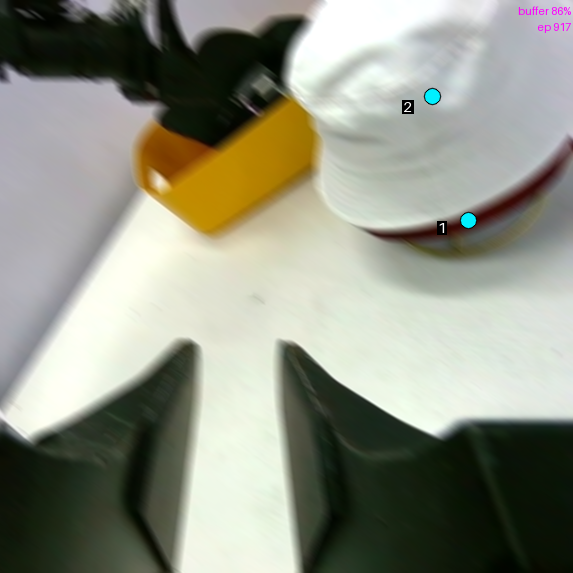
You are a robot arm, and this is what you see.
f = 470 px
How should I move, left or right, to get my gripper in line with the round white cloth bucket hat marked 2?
right

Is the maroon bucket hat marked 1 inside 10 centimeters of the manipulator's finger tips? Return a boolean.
false

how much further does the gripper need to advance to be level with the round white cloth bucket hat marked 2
approximately 20.3 centimeters

